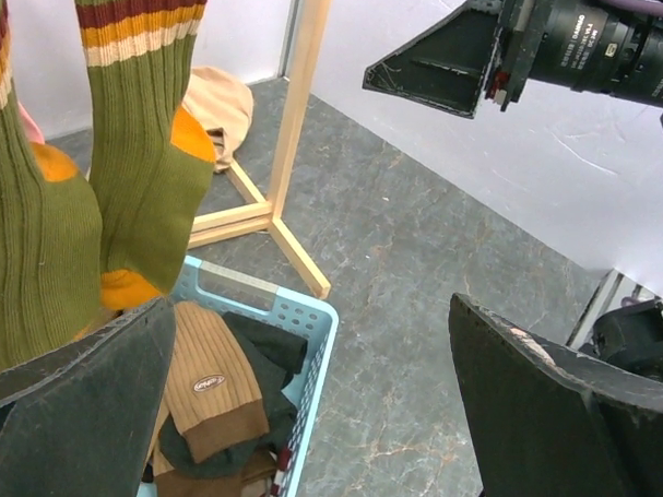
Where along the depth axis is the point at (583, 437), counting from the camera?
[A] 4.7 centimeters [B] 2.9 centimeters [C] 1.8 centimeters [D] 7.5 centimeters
D
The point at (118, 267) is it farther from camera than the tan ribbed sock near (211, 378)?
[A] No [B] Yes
A
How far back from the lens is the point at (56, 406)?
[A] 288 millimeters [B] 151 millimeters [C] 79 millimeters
C
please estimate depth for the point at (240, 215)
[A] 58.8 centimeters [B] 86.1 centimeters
A
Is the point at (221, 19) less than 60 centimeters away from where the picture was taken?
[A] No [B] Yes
A
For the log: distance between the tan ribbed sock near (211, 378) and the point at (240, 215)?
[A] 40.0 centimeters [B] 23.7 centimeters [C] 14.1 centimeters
B
